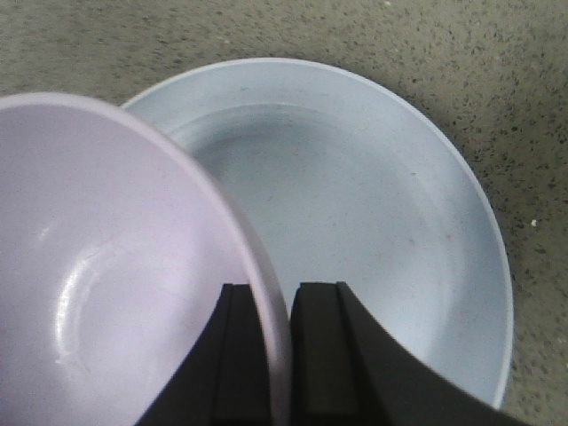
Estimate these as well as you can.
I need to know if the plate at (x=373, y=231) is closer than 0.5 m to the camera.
Yes
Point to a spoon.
I can't answer that: there isn't a spoon in the photo.
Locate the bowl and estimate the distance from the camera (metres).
(x=114, y=266), 0.155 m
